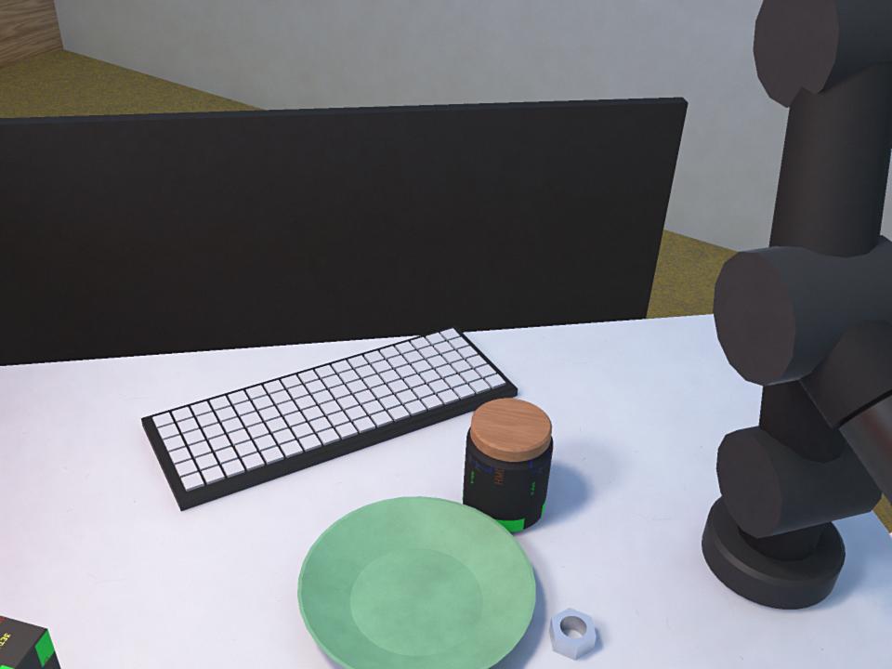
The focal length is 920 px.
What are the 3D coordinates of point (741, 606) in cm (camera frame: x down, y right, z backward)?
(22.4, 24.4, -75.7)

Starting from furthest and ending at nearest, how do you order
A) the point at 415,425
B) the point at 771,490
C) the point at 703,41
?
the point at 703,41
the point at 415,425
the point at 771,490

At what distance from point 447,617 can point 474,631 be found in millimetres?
25

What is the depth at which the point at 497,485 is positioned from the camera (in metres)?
0.776

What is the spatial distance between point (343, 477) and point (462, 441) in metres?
0.125

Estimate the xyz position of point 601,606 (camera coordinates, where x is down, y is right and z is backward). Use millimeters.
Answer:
(222, 127, -751)

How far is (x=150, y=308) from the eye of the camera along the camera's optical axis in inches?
48.41

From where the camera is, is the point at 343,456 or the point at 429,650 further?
the point at 343,456

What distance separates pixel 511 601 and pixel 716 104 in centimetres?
245.4

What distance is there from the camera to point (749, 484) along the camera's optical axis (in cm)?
72.4

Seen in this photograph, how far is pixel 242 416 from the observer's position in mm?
902

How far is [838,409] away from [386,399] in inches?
18.90

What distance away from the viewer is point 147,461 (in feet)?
2.854

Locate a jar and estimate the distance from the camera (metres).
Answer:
(508,462), 0.764 metres

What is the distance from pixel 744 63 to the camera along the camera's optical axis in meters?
2.757

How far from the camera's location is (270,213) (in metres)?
1.181

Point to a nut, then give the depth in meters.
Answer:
(574,623), 0.727 meters

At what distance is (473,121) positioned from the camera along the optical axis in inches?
45.58

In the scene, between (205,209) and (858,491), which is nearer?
(858,491)
